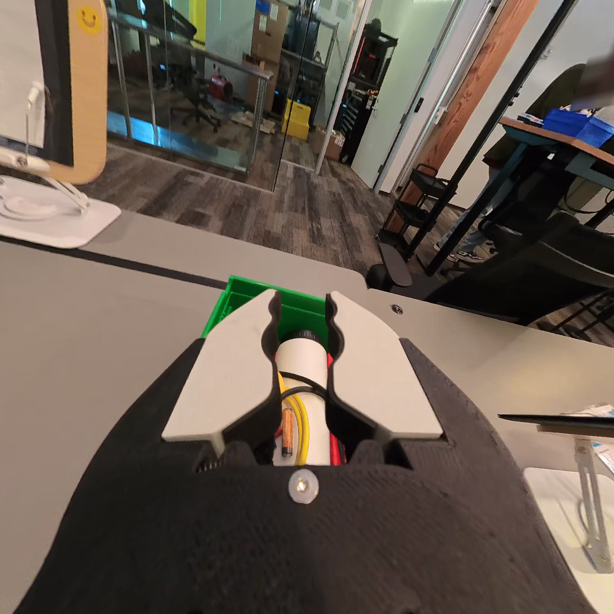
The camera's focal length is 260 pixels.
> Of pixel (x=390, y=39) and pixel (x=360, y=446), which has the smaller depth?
Pixel (x=360, y=446).
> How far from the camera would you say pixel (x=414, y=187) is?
2.56 m.
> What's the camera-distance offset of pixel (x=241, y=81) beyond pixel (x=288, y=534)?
3.65 m.
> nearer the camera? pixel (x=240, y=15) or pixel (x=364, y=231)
Pixel (x=364, y=231).
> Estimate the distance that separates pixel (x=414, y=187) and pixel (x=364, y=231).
0.62 m.
